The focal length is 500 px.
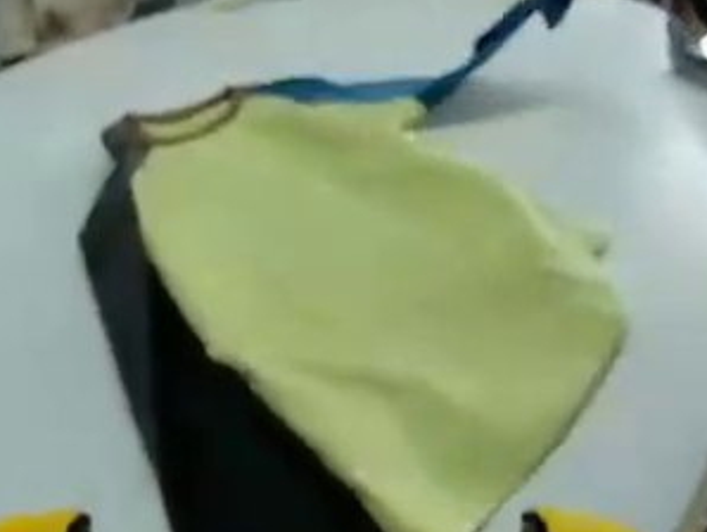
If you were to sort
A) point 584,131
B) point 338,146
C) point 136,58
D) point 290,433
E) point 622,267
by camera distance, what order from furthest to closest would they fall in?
point 136,58
point 584,131
point 338,146
point 622,267
point 290,433

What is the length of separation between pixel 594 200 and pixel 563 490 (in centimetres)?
25.1

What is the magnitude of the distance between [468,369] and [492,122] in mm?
320

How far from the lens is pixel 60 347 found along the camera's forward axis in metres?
0.257

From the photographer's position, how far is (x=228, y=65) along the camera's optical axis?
64.2 cm

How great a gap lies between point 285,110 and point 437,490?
35.7 centimetres

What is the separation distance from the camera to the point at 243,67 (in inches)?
24.67

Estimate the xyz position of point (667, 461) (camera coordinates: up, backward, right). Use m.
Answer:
(-0.091, -0.198, 0.156)

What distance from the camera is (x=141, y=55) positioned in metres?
0.738

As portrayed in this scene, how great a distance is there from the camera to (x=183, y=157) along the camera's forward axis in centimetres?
41.7

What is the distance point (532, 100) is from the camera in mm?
530

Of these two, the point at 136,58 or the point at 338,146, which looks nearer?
the point at 338,146

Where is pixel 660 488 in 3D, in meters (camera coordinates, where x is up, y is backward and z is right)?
(-0.099, -0.188, 0.147)

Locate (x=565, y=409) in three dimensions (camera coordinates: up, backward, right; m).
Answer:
(-0.066, -0.217, 0.101)

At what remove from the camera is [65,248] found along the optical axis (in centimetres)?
32.9

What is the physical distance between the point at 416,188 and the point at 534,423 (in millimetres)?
182

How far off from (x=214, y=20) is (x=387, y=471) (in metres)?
0.959

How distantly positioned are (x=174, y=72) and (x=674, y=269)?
637 mm

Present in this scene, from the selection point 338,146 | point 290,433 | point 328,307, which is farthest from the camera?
point 338,146

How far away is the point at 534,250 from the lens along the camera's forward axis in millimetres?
281

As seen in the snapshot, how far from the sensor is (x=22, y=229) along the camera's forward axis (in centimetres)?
35.2

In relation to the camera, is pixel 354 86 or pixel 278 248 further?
pixel 354 86

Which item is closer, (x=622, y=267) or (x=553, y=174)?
(x=622, y=267)
